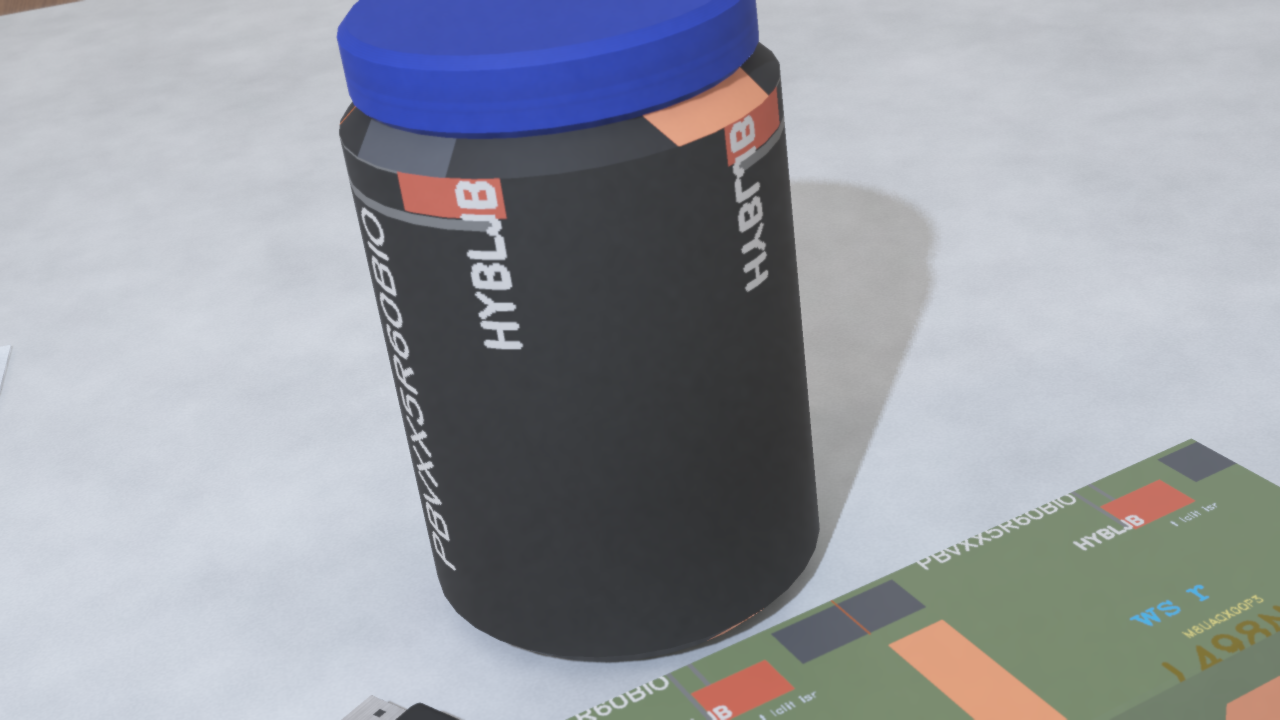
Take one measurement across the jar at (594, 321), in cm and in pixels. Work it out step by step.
True size ≈ 8.0 cm
Opposite edges: (385, 339), (799, 304)
Size in the image = √((799 - 385)² + (339 - 304)²) = 415 px
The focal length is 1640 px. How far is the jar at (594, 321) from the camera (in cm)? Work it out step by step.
Distance from the camera = focal length · true size / size in the image = 1640 · 8.0 / 415 = 31.6 cm
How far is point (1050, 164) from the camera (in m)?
0.526
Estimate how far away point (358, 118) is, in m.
0.302
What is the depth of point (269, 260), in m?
0.536
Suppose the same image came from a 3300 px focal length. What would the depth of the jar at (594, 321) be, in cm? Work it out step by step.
Distance from the camera = focal length · true size / size in the image = 3300 · 8.0 / 415 = 63.6 cm
